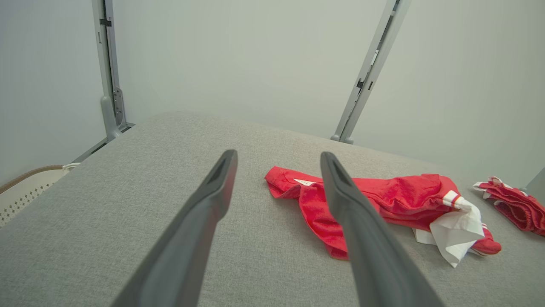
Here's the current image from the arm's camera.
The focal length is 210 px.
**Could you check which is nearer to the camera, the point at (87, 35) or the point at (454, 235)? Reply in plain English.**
Of the point at (87, 35) and the point at (454, 235), the lower depth value goes to the point at (454, 235).

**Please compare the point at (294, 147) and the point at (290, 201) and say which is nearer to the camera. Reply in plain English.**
In the depth comparison of the point at (294, 147) and the point at (290, 201), the closer one is the point at (290, 201).

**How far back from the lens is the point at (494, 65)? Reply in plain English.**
The point at (494, 65) has a depth from the camera of 79.0 cm.

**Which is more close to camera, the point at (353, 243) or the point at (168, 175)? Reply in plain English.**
Of the point at (168, 175) and the point at (353, 243), the one nearer the lens is the point at (353, 243).

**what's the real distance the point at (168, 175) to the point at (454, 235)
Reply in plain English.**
distance from the point at (168, 175) to the point at (454, 235) is roughly 41.1 cm

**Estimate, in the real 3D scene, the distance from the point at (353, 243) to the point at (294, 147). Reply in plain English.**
The Euclidean distance from the point at (353, 243) to the point at (294, 147) measures 41.5 cm.

